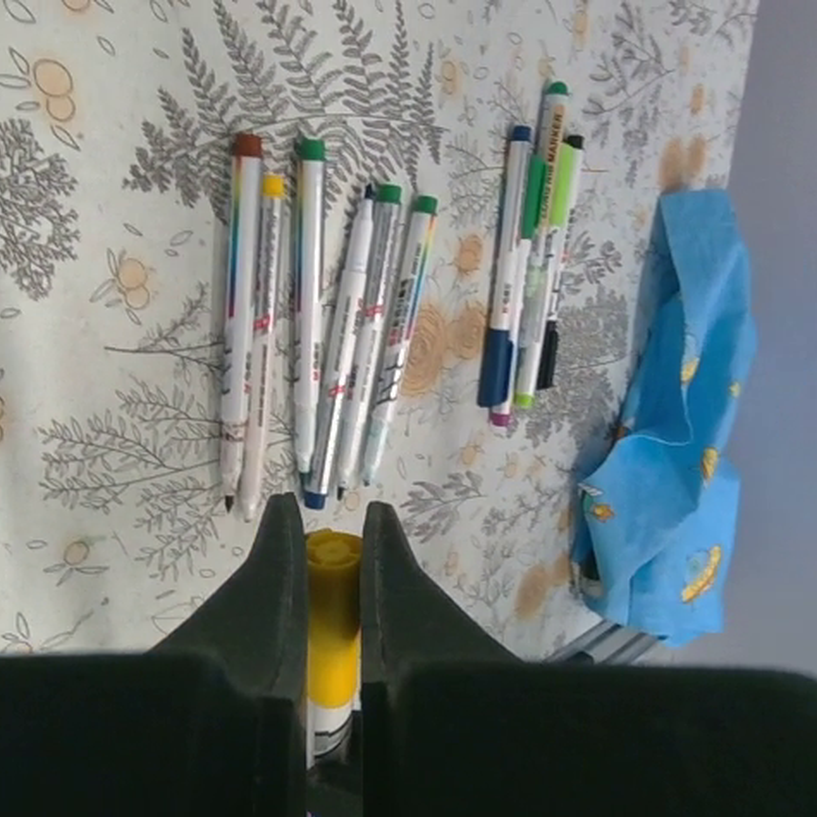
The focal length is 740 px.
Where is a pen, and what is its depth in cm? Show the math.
Pixel: (422, 214)
Endpoints: (368, 484), (427, 196)
Span in the image = √((427 - 368)² + (484 - 196)²) = 294 px
Real span ≈ 13.0 cm
Distance = focal length · real span / span in the image = 740 · 13.0 / 294 = 32.7 cm
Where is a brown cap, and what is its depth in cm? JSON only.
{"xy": [245, 141], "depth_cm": 24.9}
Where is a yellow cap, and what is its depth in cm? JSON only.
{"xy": [331, 546], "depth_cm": 12.3}
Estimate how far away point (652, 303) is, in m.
0.528
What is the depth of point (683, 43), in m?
0.479
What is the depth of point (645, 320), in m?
0.529
